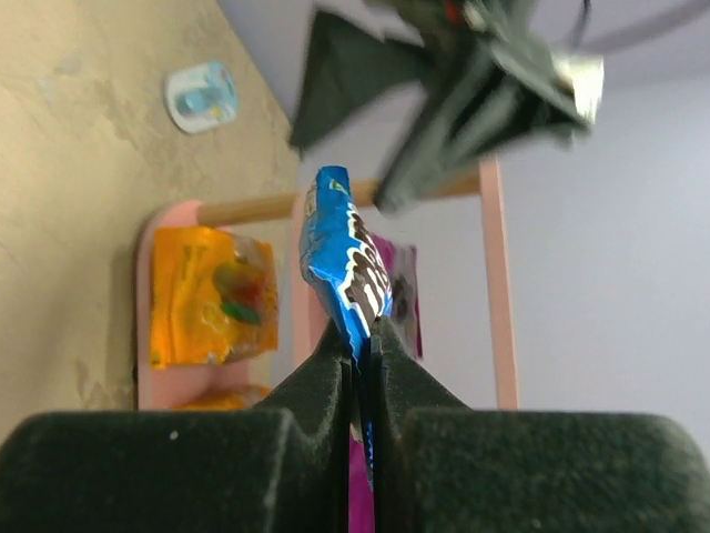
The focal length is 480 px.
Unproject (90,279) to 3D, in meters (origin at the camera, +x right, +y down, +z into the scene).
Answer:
(-0.238, 0.012, 0.436)

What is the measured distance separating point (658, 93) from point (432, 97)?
0.790 metres

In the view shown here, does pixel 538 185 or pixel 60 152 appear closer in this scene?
pixel 60 152

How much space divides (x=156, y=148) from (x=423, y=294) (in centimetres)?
42.9

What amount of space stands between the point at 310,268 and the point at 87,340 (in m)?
0.392

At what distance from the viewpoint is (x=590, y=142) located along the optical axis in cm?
79.5

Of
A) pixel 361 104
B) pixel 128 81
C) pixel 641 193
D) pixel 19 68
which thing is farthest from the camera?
pixel 641 193

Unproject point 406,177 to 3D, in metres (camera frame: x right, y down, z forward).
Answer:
(0.023, -0.039, 0.210)

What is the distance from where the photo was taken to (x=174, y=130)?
57.1 cm

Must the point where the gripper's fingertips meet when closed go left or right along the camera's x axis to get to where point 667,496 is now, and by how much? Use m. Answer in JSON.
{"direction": "right", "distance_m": 0.018}

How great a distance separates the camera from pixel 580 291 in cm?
70.1

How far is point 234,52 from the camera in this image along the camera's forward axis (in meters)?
0.717

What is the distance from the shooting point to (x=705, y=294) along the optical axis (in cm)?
64.9

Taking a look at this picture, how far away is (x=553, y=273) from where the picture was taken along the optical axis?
28.49 inches

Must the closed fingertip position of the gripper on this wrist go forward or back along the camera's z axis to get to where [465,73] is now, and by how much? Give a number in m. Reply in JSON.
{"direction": "forward", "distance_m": 0.044}

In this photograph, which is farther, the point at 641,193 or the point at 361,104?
the point at 641,193

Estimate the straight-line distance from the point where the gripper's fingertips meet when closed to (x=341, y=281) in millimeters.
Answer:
42

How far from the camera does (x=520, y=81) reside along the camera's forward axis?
0.208 metres

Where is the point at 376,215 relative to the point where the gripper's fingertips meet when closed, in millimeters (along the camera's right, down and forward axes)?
(36, -105, 690)

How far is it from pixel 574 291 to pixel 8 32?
0.713 m

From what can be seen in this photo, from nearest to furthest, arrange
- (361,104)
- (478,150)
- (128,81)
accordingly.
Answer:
(478,150)
(361,104)
(128,81)

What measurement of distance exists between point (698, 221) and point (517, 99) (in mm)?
635

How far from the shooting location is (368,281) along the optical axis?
11.7cm

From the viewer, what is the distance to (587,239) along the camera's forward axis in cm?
73.0

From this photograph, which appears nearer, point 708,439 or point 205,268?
point 205,268

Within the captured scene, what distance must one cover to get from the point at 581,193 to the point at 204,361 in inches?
24.62

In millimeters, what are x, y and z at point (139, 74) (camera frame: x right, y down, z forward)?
(-230, -204, 520)
